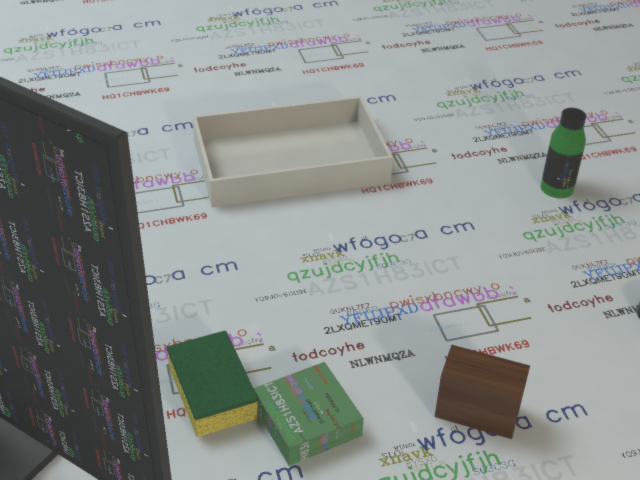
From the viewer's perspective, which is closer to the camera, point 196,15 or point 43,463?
point 43,463

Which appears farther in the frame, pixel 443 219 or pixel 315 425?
pixel 443 219

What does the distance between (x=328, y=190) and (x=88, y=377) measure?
0.601 m

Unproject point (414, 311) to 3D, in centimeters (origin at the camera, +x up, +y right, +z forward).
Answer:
(-8.0, 10.5, 108.9)

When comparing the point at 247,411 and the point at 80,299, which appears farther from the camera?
the point at 247,411

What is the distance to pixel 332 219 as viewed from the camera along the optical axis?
1207mm

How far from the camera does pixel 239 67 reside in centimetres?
147.1

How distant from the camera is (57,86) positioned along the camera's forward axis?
1.419m

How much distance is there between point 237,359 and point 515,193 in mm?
465

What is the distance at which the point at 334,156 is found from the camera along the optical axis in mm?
1301

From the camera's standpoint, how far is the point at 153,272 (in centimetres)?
112.7

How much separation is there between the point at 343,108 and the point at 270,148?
119mm

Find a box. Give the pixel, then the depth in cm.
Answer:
(308,413), 94.1 cm

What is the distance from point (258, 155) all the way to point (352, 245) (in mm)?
212

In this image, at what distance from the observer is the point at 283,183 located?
4.008 feet

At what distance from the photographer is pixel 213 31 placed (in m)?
1.551

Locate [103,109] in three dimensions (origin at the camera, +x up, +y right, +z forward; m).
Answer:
(0.184, -0.305, 1.377)

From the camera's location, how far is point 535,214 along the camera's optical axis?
1223mm

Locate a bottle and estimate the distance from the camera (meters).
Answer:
[564,154], 1.205 meters
